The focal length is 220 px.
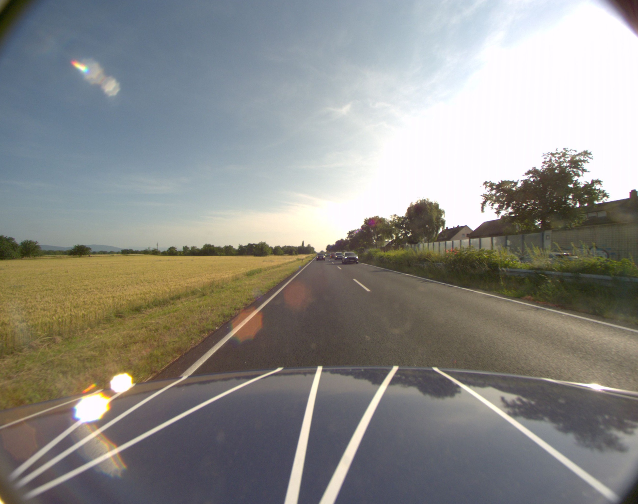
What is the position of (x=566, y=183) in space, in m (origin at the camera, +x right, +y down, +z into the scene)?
(26.32, -7.56, 23.96)

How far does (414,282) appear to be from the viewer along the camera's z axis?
1157 centimetres

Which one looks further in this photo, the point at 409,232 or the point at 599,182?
the point at 409,232

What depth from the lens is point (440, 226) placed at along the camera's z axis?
51.7 m

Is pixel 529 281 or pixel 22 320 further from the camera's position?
pixel 529 281

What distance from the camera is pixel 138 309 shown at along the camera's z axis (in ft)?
29.3

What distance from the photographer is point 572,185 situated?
2490cm

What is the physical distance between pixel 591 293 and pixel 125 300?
628 inches

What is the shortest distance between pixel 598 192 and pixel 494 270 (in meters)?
28.6

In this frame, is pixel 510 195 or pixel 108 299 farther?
pixel 510 195

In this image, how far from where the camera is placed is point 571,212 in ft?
77.1

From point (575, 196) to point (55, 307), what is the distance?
132 ft

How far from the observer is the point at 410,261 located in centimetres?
1828

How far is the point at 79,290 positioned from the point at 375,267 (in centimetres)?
2100

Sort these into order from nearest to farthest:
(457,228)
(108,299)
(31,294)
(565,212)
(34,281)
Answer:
1. (108,299)
2. (31,294)
3. (34,281)
4. (565,212)
5. (457,228)

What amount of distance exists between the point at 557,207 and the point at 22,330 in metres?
39.4

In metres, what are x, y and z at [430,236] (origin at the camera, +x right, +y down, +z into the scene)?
(25.07, -4.15, 51.09)

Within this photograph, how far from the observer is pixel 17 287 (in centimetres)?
1333

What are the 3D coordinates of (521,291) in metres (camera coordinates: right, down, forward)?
(7.07, 1.31, 7.86)

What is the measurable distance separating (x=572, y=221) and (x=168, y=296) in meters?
38.4

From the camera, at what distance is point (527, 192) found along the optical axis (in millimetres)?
25266

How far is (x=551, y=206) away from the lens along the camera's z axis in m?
24.7

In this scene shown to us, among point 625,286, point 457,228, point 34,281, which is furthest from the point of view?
point 457,228
